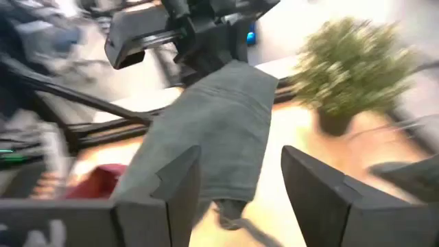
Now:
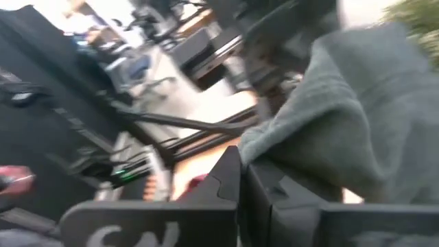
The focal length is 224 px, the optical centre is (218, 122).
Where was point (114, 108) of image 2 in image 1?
[6, 66]
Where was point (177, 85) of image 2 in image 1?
[110, 71]
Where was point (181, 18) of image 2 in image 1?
[129, 0]
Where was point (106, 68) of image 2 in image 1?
[19, 27]
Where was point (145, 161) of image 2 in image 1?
[44, 142]
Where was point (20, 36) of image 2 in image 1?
out of view
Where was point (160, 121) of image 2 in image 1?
[71, 97]
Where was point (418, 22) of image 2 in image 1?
[328, 54]
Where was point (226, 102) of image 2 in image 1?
[156, 95]
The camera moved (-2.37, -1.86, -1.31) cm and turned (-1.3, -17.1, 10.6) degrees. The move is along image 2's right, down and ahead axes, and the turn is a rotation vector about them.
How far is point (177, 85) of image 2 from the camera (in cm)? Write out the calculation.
In image 1: (110, 71)
Lens distortion: small
Without the rotation = (110, 71) rotated by (1.3, 17.1, -10.6) degrees = (176, 84)
Disparity in x = 176 - 177 = -1 px, too small to triangulate
Depth by eye ≈ 313.3 cm
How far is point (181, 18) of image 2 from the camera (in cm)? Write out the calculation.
In image 1: (129, 0)
Lens distortion: small
Without the rotation = (129, 0) rotated by (1.3, 17.1, -10.6) degrees = (180, 15)
Disparity in y = 15 - 18 = -3 px, too small to triangulate
Depth by eye ≈ 177.0 cm
